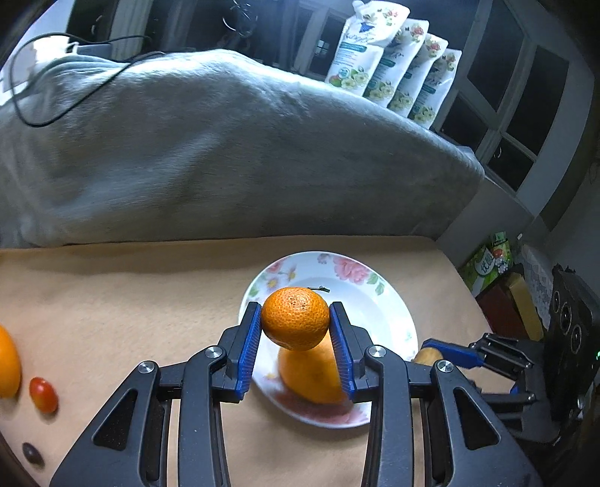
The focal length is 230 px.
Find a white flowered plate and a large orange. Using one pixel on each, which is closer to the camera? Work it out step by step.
White flowered plate: pixel (374, 306), depth: about 24.4 cm
Large orange: pixel (294, 315), depth: about 10.4 cm
Comparison: 10.4 < 24.4
Closer: large orange
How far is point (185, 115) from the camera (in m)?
0.141
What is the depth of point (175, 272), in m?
0.214
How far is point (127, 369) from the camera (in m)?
0.136
